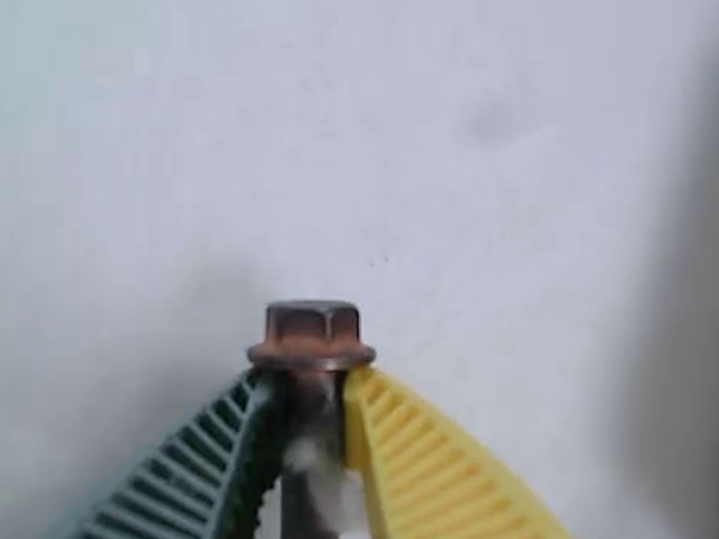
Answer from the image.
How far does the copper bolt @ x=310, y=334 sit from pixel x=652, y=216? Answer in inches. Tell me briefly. About 5.0 inches apart.
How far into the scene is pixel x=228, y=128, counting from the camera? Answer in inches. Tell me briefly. About 7.3 inches.
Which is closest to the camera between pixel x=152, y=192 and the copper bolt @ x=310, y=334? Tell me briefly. The copper bolt @ x=310, y=334 is in front.
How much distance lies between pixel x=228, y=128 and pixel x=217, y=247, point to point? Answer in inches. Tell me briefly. Around 1.4 inches.
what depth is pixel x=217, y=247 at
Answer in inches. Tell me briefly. 6.8 inches or so.
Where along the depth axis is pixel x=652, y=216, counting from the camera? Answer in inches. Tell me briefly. I'd say 8.1 inches.
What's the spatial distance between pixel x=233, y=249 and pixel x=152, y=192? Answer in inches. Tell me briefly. My estimate is 1.0 inches.
